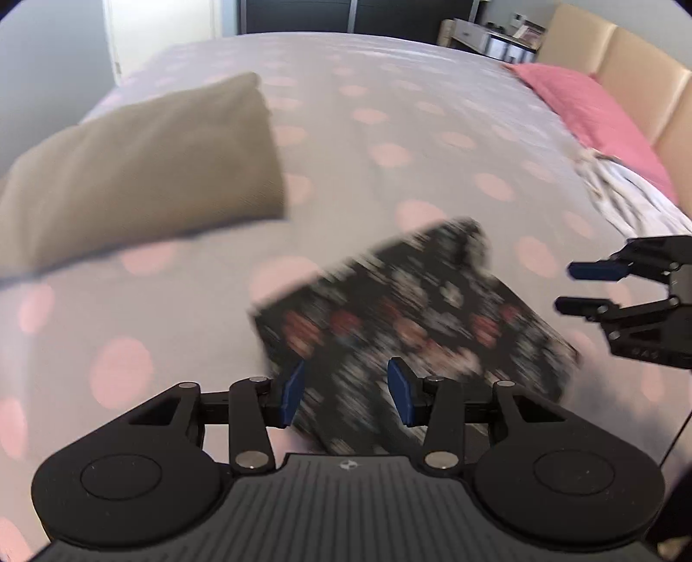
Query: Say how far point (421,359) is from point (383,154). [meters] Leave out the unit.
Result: 0.315
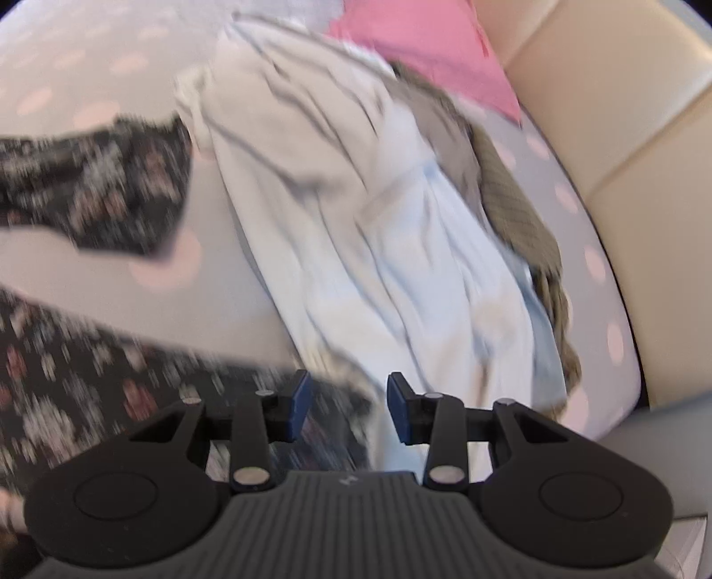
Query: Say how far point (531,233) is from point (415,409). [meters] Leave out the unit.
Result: 0.279
